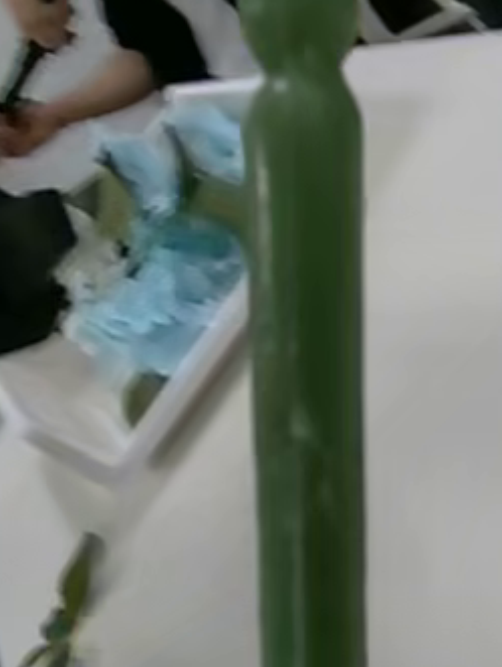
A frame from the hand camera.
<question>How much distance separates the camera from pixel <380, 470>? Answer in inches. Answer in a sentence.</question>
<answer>Measured from the camera, pixel <380, 470> is 19.7 inches away.</answer>
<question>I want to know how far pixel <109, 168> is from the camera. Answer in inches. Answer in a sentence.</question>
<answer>The distance from the camera to pixel <109, 168> comes out to 31.3 inches.</answer>
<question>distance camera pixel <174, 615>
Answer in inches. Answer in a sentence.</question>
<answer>Pixel <174, 615> appears at a camera distance of 22.3 inches.</answer>
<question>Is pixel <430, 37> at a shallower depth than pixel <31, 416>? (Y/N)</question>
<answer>N</answer>
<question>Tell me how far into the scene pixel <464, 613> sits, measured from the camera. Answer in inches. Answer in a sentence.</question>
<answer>The depth of pixel <464, 613> is 15.2 inches.</answer>
